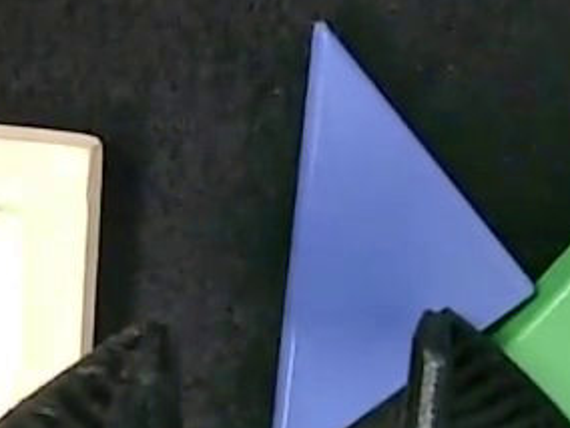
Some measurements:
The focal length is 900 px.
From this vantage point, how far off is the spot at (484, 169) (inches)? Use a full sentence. From the lens, the spot at (484, 169) is about 5.2 inches away.
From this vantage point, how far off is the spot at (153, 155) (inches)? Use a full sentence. From the lens, the spot at (153, 155) is about 5.2 inches away.
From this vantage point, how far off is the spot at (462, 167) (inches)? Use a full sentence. From the lens, the spot at (462, 167) is about 5.2 inches away.
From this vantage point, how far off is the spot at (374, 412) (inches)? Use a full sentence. From the lens, the spot at (374, 412) is about 5.6 inches away.
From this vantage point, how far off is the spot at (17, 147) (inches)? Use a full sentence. From the lens, the spot at (17, 147) is about 5.0 inches away.
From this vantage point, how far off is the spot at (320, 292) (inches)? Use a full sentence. From the lens, the spot at (320, 292) is about 5.0 inches away.
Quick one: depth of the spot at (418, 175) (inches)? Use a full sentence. Relative to the camera, the spot at (418, 175) sits at a depth of 4.8 inches.
